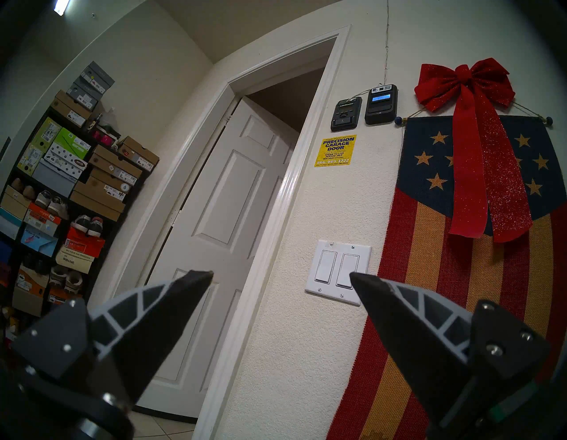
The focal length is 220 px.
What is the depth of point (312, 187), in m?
0.556
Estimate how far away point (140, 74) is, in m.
1.409
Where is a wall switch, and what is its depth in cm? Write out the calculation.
Position in the image: (335, 258)
Edges: (332, 298), (344, 243)
Apparent span = sqrt((344 - 332)**2 + (298 - 243)**2) = 56 px
Physical span ~ 11.0 cm
Depth = focal length * physical span / apparent span = 220 * 11.0 / 56 = 43.2 cm
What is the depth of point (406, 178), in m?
0.419
